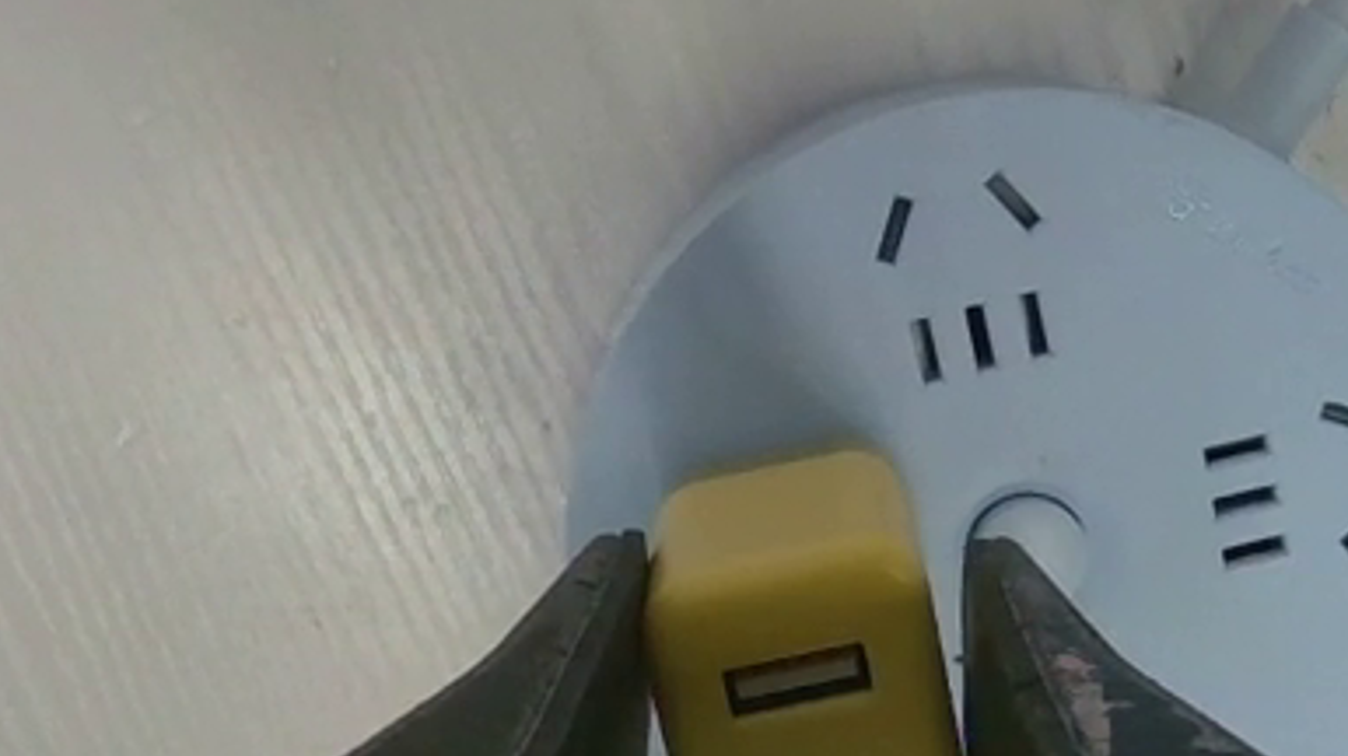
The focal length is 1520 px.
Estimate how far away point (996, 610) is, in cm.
12.4
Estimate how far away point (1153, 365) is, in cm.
17.3
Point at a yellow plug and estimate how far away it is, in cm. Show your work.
Position in the image: (793, 642)
Opposite edges: (665, 747), (947, 690)
Apparent size = sqrt((947 - 665)^2 + (747 - 690)^2) = 288 px
Actual size: about 2.4 cm
Depth = focal length * actual size / apparent size = 1520 * 2.4 / 288 = 12.7 cm
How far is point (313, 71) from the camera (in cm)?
18.9
